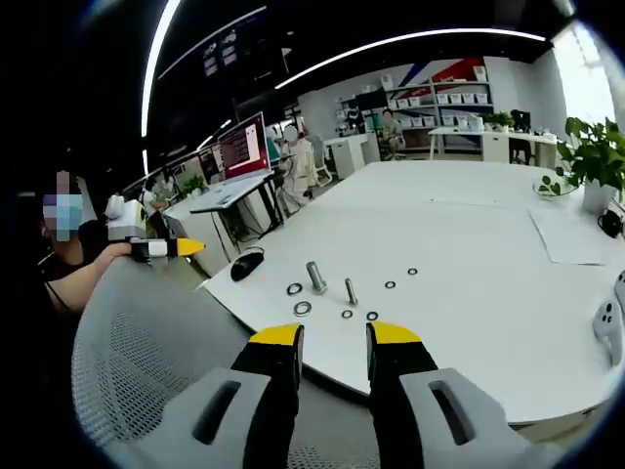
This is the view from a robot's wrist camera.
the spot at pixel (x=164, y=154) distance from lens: 3.783 meters
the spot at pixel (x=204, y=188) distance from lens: 2.729 meters
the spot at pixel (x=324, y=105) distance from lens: 5.359 meters
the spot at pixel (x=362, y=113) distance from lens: 4.389 meters
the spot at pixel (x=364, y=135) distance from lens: 3.937 meters
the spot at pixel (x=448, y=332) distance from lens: 0.234 meters
